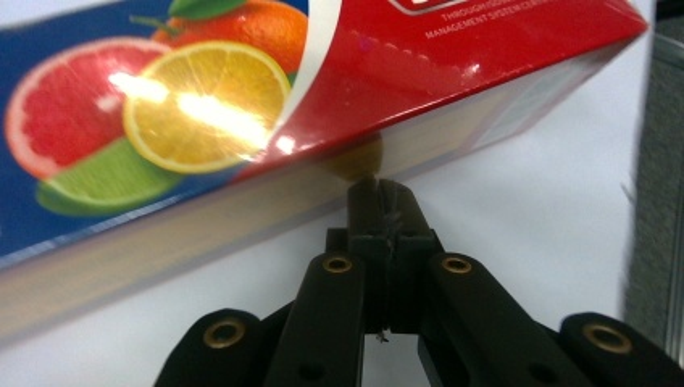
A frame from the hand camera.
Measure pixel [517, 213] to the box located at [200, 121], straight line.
~14.2 centimetres.

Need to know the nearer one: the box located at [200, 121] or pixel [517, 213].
The box located at [200, 121].

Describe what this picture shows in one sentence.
A black robotic gripper is positioned beside a shiny red and blue box printed with citrus fruit, which lies on a white surface.

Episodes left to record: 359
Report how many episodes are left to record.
There are 359 episodes left to record.

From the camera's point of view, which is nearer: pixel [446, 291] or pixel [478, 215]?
Pixel [446, 291].

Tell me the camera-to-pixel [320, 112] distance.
~9.7 centimetres.

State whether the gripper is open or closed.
The gripper is closed.

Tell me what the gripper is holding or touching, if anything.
The gripper isn't holding anything, though its tips are right by the side of the fruit-printed box and may be touching it.

